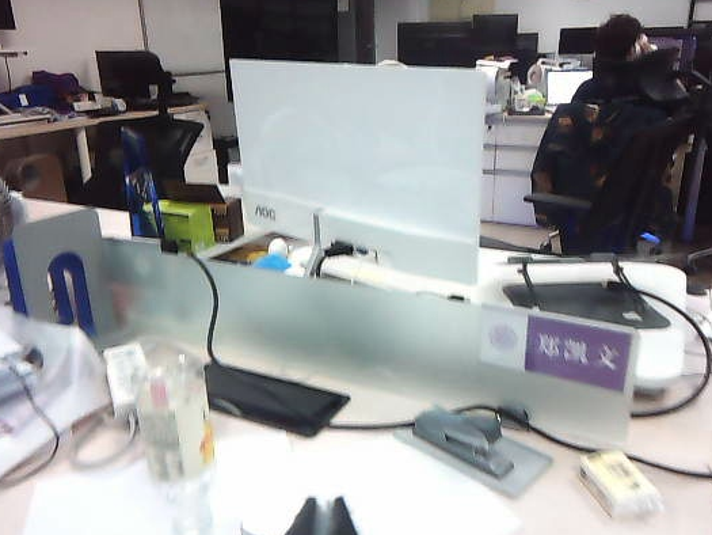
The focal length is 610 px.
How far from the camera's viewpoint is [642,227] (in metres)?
1.664

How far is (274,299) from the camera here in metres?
0.958

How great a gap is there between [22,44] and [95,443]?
4.121 m

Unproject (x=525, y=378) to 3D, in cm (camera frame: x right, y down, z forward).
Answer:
(21.9, 14.3, 79.0)

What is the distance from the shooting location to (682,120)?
4.749 ft

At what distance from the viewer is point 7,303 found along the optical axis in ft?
3.635

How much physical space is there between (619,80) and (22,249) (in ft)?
9.481

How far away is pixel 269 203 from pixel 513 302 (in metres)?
0.492

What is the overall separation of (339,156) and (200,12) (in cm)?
489.9

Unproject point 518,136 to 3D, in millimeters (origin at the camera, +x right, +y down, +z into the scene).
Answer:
(1096, -882, 4114)

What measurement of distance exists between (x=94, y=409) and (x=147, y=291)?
27.9 centimetres

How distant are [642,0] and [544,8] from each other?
1.007 meters

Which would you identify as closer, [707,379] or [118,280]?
[707,379]

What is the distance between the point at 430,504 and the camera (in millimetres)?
687

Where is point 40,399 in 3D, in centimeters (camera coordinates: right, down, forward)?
(-42.4, 17.8, 85.2)

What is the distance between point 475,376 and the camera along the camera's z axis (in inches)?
32.67

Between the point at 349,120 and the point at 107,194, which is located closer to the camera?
the point at 349,120

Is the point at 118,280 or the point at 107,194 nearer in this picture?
the point at 118,280

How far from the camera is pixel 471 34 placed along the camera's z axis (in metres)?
4.617

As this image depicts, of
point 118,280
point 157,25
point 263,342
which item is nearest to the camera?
point 263,342

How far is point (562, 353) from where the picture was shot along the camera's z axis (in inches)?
29.59

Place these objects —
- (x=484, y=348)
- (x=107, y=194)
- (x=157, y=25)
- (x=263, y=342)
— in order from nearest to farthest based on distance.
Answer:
(x=484, y=348) → (x=263, y=342) → (x=107, y=194) → (x=157, y=25)

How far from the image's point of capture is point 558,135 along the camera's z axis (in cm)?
314.0
